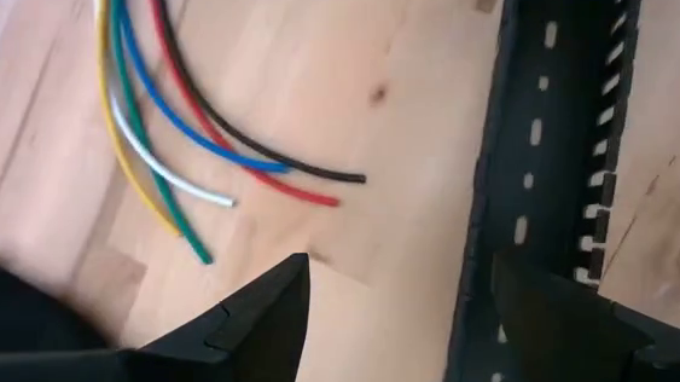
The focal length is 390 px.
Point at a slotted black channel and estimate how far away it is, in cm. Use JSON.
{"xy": [545, 177], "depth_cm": 19.4}
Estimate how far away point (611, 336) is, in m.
0.062
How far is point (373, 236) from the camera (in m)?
0.211
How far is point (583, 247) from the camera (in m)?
0.187
